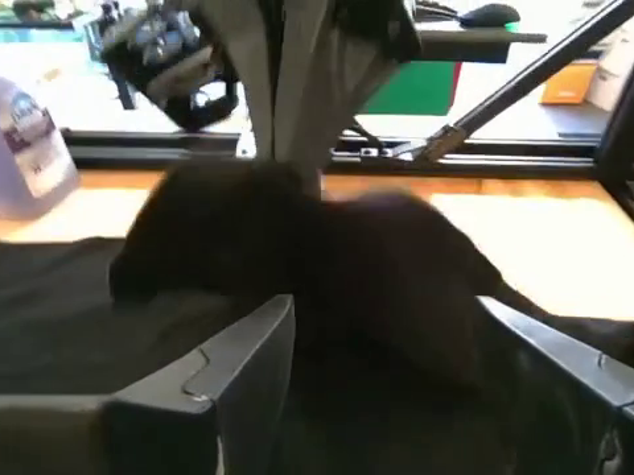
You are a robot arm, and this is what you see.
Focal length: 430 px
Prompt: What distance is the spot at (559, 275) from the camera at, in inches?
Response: The depth is 14.8 inches.

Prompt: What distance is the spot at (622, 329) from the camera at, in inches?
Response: The depth is 11.2 inches.

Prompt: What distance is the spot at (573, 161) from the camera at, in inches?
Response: The depth is 19.9 inches.

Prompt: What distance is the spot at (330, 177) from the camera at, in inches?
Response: The depth is 19.9 inches.

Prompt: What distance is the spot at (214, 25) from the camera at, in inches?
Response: The depth is 6.1 inches.

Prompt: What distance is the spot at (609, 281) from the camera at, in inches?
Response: The depth is 14.4 inches.

